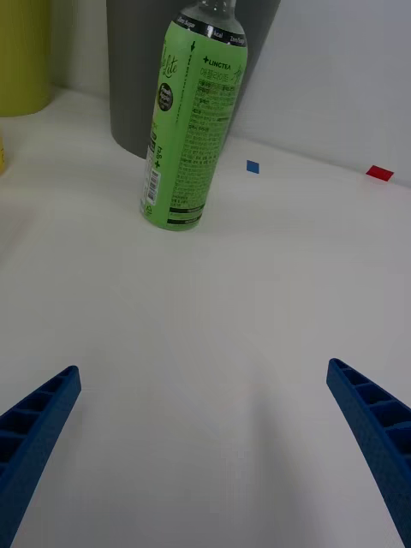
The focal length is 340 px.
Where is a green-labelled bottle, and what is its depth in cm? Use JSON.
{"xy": [189, 128], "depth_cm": 25.8}
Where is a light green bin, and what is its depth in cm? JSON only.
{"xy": [24, 55], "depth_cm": 38.7}
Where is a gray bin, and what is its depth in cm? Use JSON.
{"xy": [140, 77], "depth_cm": 36.2}
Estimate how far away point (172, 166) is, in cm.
28.1
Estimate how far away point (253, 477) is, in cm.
18.5
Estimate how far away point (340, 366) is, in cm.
14.0
